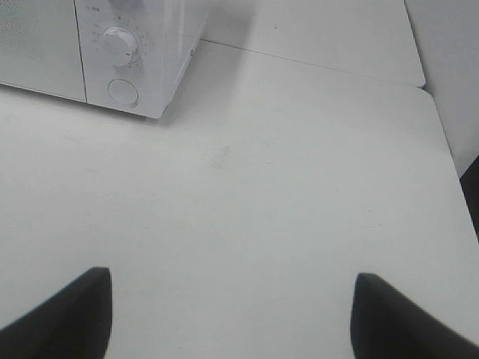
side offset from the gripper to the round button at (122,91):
0.13 m to the left
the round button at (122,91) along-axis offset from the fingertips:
0.41 m
